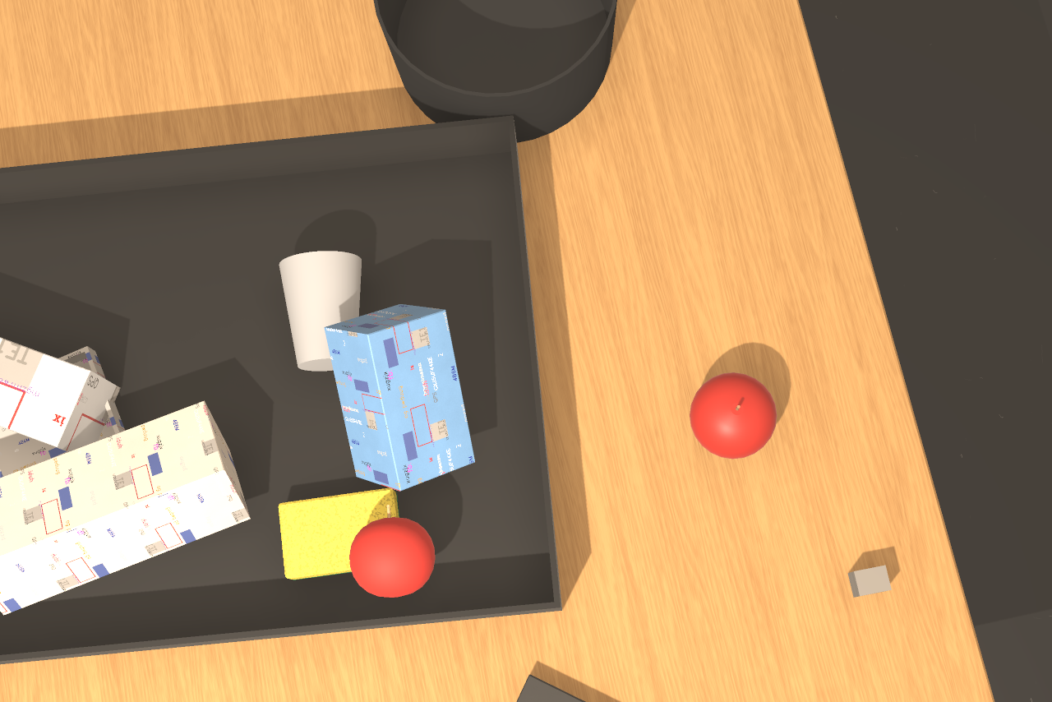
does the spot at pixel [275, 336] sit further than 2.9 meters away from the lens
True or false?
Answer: false
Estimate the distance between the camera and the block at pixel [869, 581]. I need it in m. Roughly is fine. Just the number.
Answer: 1.13
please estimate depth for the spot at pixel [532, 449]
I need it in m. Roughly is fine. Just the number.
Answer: 1.19
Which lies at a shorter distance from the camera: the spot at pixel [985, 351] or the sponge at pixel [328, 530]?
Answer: sponge at pixel [328, 530]
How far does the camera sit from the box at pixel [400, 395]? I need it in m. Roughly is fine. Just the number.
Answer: 1.09
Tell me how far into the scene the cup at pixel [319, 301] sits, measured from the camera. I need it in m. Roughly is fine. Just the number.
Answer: 1.16
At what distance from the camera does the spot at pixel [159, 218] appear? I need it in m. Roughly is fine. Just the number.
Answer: 1.24
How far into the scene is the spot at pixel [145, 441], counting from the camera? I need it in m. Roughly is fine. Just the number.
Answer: 1.12
